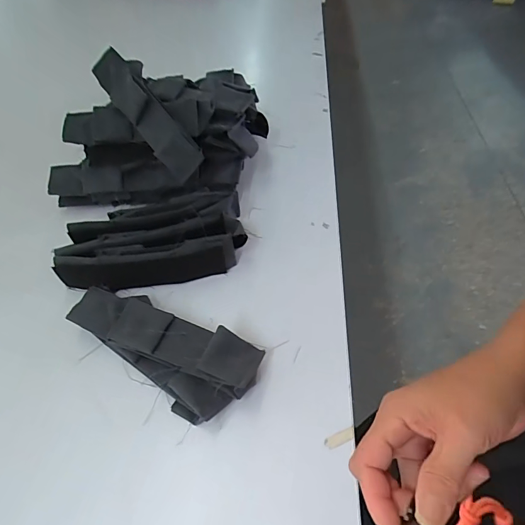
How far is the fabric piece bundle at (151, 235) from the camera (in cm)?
46.0
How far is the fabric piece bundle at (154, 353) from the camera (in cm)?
38.7
